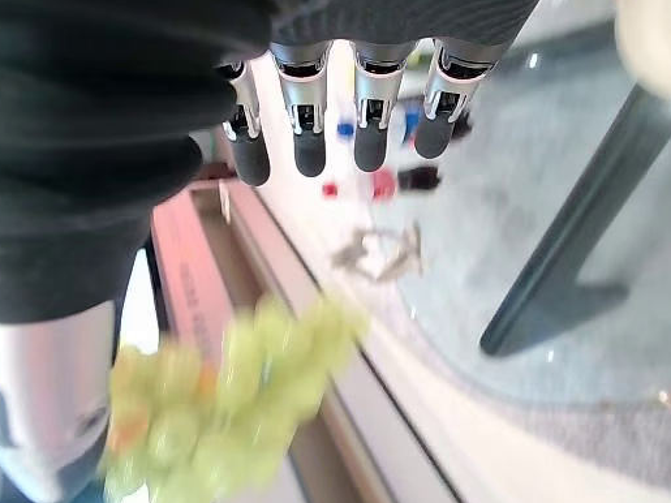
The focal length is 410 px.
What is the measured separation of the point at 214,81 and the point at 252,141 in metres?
0.097

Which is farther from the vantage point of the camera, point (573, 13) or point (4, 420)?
point (573, 13)

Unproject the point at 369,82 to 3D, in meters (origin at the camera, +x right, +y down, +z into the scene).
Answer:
(0.014, -0.066, 0.161)

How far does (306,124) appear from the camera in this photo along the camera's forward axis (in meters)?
0.159

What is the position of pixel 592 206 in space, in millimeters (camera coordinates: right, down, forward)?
(316, -55, 502)

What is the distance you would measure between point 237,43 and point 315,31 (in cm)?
2.9

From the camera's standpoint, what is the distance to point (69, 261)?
58 mm

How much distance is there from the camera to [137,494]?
166 millimetres

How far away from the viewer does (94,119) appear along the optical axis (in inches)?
1.91

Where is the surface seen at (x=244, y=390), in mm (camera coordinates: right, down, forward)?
(-40, 62, 180)

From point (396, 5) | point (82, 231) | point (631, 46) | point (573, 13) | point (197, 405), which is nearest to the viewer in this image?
point (82, 231)

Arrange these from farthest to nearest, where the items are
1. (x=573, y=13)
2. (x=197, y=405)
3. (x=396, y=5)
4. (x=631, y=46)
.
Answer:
(x=573, y=13) > (x=631, y=46) > (x=197, y=405) > (x=396, y=5)

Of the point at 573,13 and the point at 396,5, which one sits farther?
the point at 573,13

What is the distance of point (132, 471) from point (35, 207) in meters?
0.156

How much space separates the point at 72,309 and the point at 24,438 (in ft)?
0.120

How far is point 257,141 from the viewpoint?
0.537 ft

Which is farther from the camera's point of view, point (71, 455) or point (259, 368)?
point (259, 368)

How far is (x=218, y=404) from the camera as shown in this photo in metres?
0.177

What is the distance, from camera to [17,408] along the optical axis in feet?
0.227

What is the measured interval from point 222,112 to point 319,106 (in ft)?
0.296

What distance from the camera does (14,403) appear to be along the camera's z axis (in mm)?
68

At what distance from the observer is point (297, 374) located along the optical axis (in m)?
0.184

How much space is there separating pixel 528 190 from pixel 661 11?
10.03 inches
